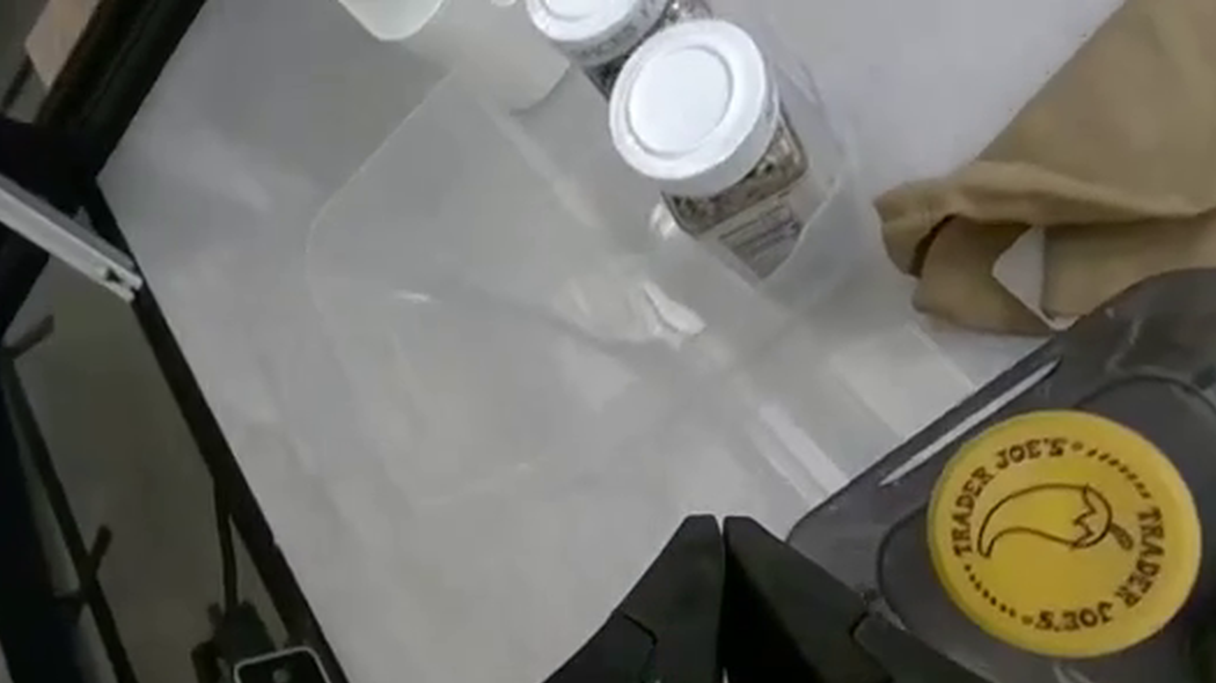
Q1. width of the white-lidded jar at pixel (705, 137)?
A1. 3.7 cm.

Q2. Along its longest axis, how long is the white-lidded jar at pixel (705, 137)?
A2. 7.3 cm.

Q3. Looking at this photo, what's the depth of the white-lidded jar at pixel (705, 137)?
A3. 19.2 cm.

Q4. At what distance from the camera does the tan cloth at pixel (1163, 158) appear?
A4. 22.3 cm.

